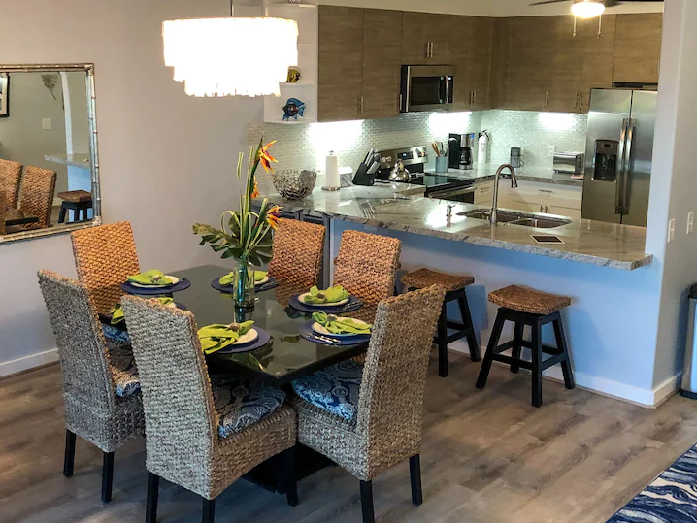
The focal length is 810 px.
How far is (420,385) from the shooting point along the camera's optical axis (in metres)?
3.42

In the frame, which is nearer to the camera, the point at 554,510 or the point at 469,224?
the point at 554,510

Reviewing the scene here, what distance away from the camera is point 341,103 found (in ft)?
20.2

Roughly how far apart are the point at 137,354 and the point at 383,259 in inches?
56.0

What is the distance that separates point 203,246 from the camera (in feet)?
19.5

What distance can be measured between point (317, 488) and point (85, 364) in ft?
3.89

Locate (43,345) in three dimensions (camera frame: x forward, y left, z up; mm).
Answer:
(5102, 1937, -536)

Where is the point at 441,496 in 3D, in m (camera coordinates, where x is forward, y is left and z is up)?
(3.68, -0.41, -1.04)

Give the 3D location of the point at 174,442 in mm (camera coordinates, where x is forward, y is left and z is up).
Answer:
(3171, 680, -707)

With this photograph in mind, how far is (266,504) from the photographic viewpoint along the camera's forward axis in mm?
3591

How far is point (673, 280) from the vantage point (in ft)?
15.4

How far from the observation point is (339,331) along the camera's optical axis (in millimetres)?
3421

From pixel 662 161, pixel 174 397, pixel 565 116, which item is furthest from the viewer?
pixel 565 116

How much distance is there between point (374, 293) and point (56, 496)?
5.77ft

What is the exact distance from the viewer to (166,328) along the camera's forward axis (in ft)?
9.67

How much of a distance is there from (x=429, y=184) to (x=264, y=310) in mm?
3278

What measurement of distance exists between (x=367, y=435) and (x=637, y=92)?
4.40m

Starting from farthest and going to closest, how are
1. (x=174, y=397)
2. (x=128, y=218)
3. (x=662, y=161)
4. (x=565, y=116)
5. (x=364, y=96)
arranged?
(x=565, y=116) > (x=364, y=96) > (x=128, y=218) > (x=662, y=161) > (x=174, y=397)

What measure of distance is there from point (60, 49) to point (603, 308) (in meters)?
3.58

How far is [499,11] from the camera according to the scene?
763cm

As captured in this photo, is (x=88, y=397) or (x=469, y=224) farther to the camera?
(x=469, y=224)

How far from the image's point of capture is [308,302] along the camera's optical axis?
3.85 meters

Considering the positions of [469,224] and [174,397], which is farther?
[469,224]
